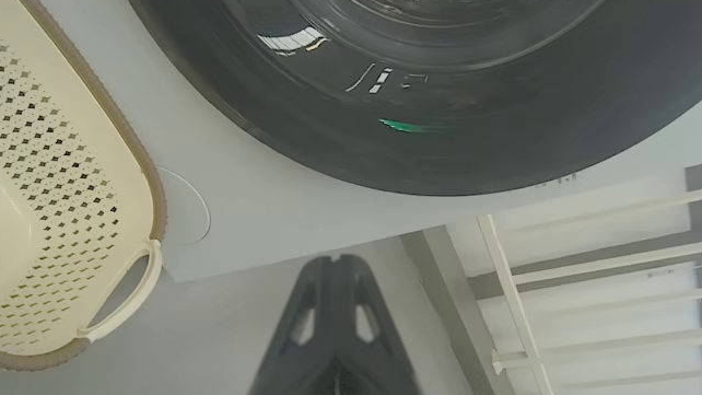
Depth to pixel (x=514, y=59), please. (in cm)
38.3 cm
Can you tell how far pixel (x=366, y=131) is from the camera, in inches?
16.3 in
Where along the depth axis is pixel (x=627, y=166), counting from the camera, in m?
0.437 m
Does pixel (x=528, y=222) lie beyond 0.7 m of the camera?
Yes
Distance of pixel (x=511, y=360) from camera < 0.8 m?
No
